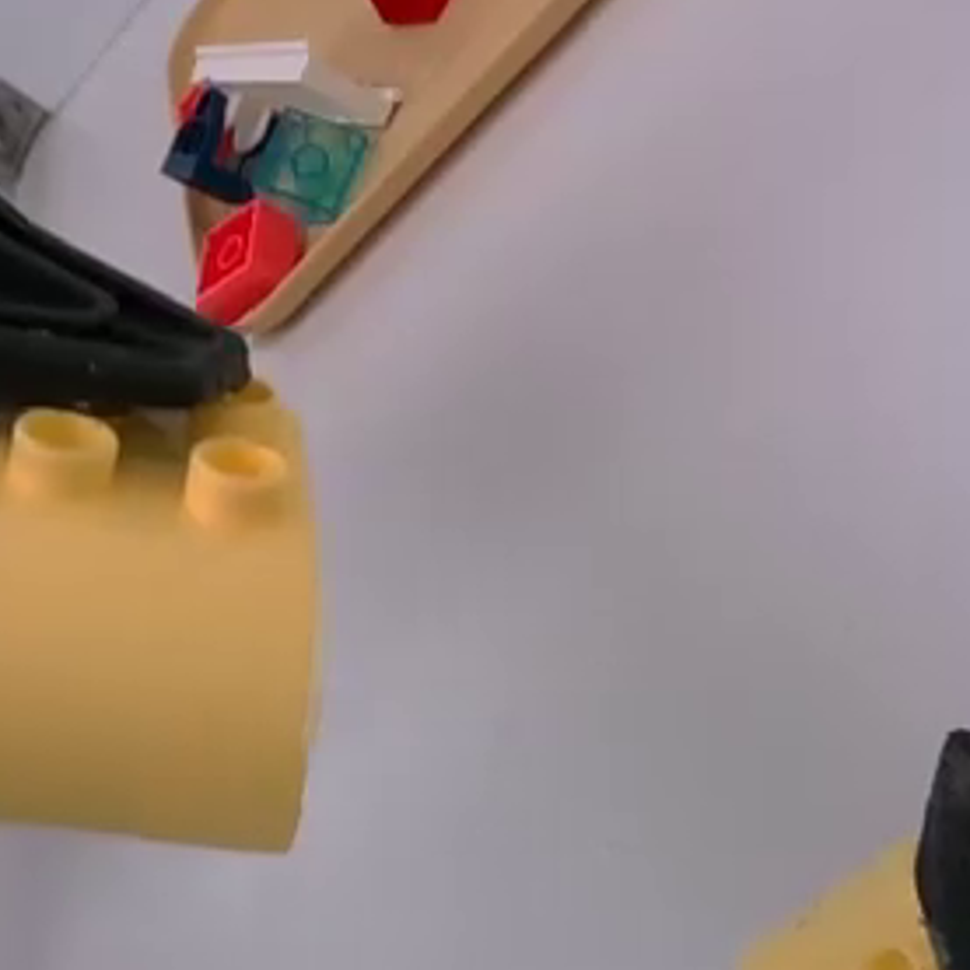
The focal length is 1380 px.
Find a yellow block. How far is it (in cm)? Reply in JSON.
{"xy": [117, 667], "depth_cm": 11.0}
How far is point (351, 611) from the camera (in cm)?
37.6
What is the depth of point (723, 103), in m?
0.356
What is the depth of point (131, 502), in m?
0.120
